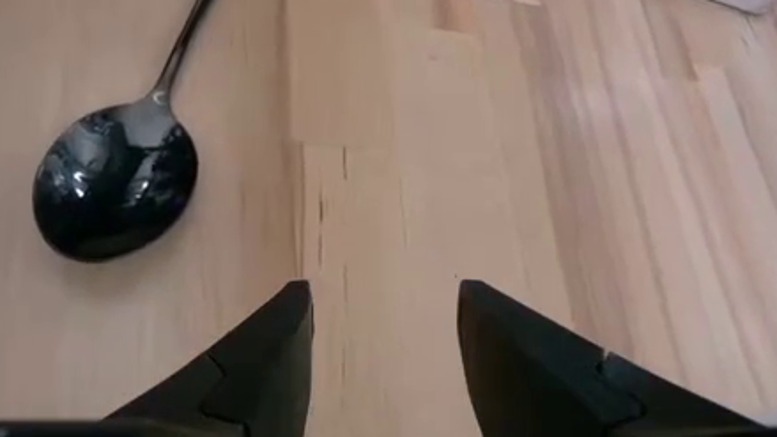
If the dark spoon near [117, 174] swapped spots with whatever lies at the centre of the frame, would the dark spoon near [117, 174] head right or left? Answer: right
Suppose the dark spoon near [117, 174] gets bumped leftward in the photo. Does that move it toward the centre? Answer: no
